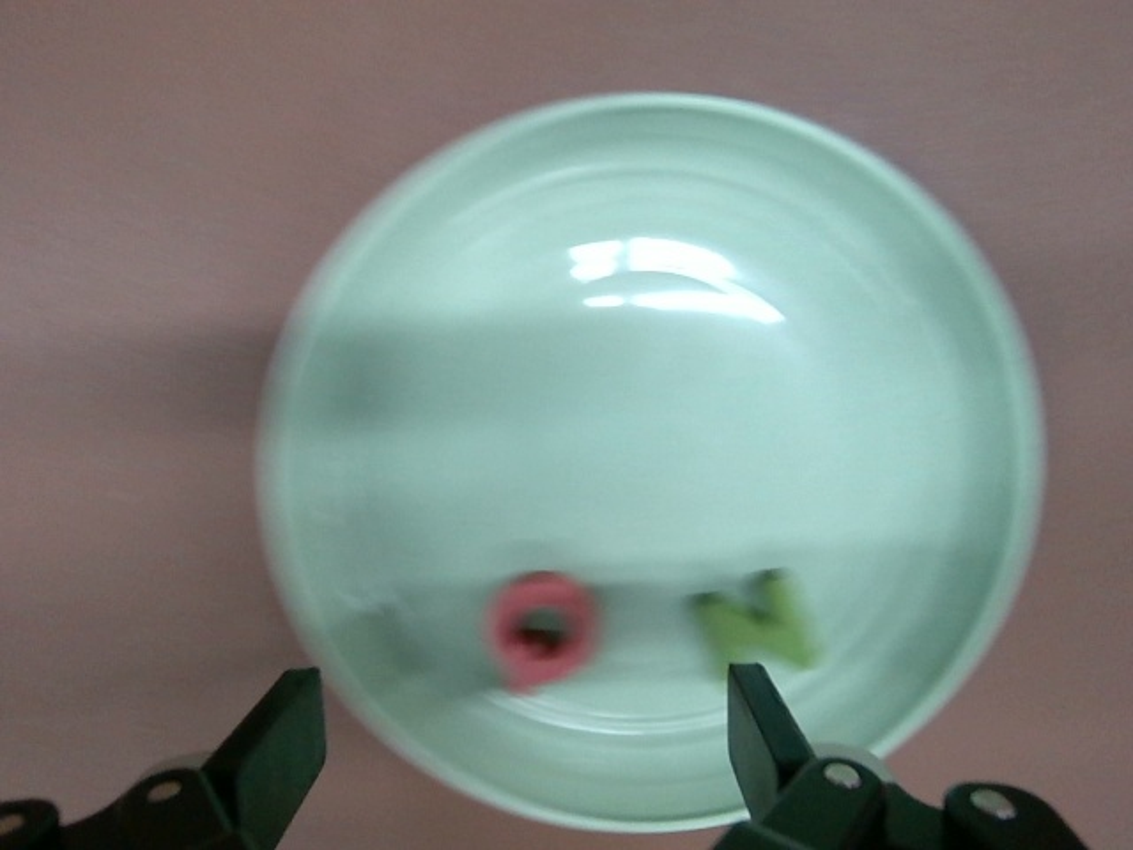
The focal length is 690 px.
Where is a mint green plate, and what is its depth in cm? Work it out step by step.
Pixel: (655, 346)
Endpoints: (291, 614), (1004, 300)
Apparent size = √((1004 - 291)² + (614 - 300)²) = 779 px
True size ≈ 19.9 cm
Depth = focal length · true size / apparent size = 690 · 19.9 / 779 = 17.6 cm
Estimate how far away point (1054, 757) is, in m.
0.216
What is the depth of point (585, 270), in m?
0.187
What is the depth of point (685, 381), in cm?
19.3
